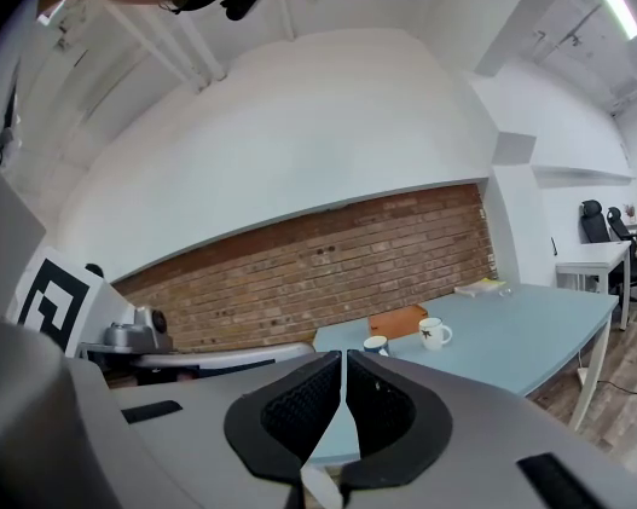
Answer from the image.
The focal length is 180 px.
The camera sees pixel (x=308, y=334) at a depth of 1.039 metres.
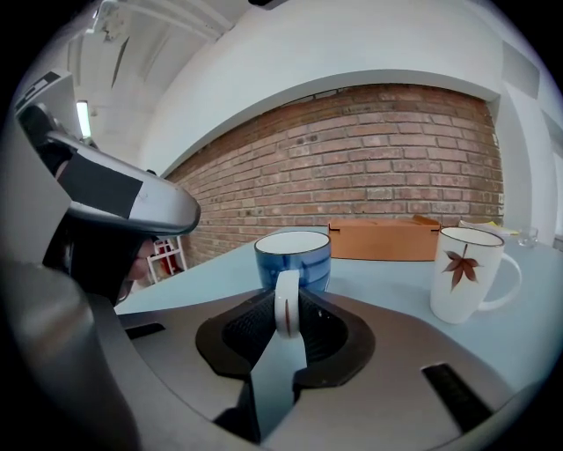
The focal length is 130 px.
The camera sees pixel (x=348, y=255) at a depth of 0.264 metres.
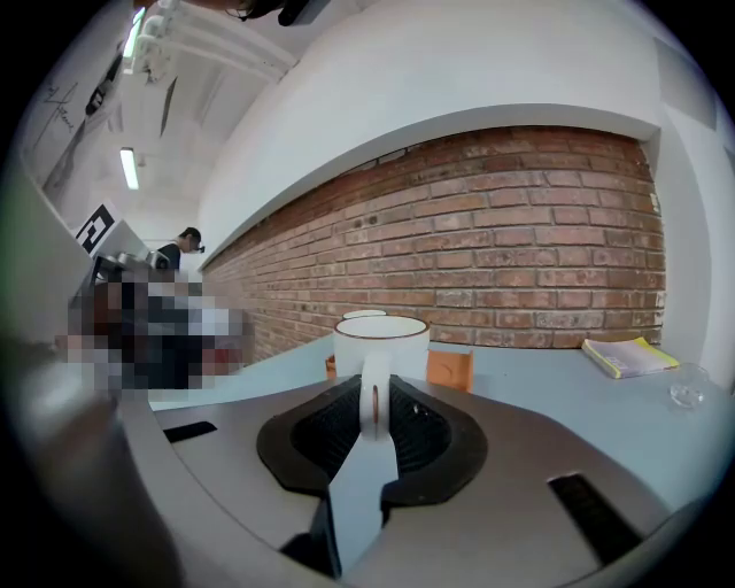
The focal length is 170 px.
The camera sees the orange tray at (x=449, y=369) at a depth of 0.253 metres.
